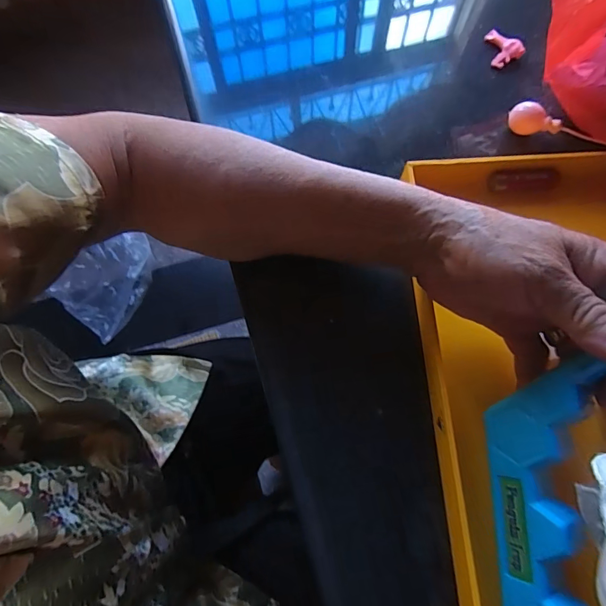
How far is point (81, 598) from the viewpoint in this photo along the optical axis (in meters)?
0.196

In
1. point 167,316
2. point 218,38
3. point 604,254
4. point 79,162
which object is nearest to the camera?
point 604,254

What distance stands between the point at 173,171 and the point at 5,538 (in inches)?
7.71

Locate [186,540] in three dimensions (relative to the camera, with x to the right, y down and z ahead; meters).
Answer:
(-0.109, 0.223, 0.371)

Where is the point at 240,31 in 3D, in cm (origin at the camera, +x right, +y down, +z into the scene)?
(-33.1, -142.7, 208.4)

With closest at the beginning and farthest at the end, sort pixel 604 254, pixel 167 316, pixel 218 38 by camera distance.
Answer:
pixel 604 254 < pixel 167 316 < pixel 218 38

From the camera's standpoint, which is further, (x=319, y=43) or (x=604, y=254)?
(x=319, y=43)

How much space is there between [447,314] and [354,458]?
0.345ft

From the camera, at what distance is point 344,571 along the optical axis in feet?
0.737

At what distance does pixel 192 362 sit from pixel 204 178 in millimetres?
290

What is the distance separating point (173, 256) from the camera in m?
1.100

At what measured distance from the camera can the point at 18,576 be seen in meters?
0.179

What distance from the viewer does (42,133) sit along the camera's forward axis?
217mm

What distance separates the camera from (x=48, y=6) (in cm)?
129.2

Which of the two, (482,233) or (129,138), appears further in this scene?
(129,138)

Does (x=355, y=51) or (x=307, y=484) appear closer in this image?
(x=307, y=484)

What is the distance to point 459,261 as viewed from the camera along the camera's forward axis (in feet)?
0.644

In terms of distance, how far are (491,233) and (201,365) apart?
1.208 ft

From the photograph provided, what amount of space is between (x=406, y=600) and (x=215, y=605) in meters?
0.257

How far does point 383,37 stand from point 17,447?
2511mm

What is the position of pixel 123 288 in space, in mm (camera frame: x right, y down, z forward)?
(-481, -39, 1062)

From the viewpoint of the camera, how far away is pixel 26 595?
0.586 feet

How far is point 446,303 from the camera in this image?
0.234 metres
